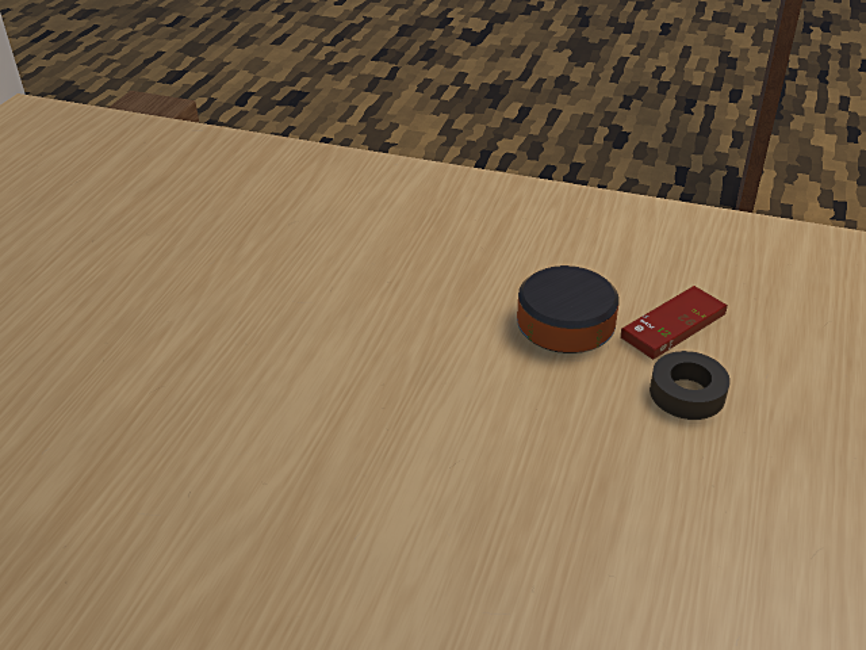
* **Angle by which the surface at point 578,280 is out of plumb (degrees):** 90
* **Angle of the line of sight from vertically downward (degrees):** 50
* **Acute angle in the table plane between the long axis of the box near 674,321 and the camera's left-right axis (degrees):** 39
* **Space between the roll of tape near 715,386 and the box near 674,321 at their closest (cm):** 1.5
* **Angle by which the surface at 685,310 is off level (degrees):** 0
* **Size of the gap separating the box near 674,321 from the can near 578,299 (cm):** 0.6
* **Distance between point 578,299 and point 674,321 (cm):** 8.7
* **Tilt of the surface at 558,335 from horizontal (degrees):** 90
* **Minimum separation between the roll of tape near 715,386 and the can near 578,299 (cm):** 5.2
